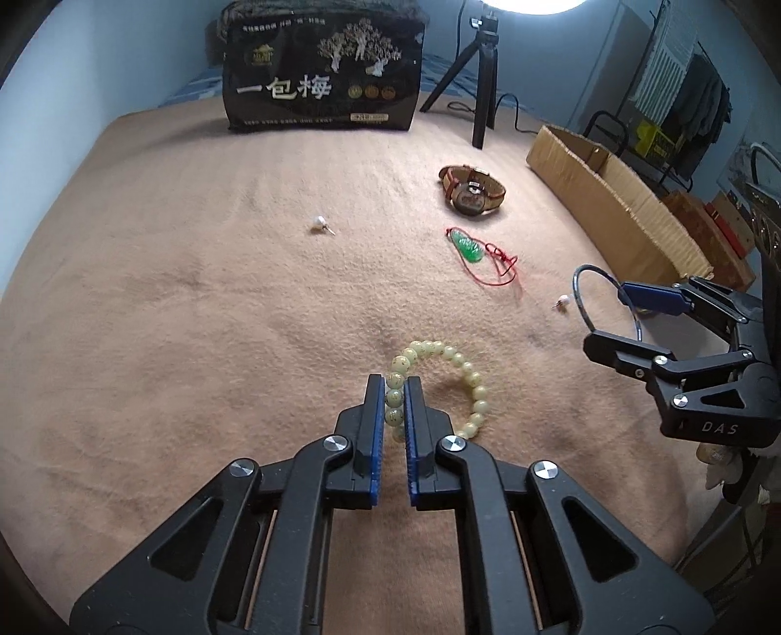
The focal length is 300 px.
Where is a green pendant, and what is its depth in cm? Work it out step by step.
Position in the image: (473, 252)
Edges: (451, 230), (481, 260)
Span in the image = √((481 - 451)² + (260 - 230)²) = 42 px
Physical span ≈ 3.2 cm
Distance = focal length × physical span / span in the image = 300 × 3.2 / 42 = 22.9 cm
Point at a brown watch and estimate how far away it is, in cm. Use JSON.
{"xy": [473, 190], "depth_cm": 23.5}
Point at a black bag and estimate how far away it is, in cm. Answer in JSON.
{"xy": [342, 65], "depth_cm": 26.2}
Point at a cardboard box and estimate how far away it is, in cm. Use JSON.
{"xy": [641, 241], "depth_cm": 19.7}
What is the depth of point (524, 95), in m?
1.451
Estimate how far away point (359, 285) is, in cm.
18.1
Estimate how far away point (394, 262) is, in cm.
19.7
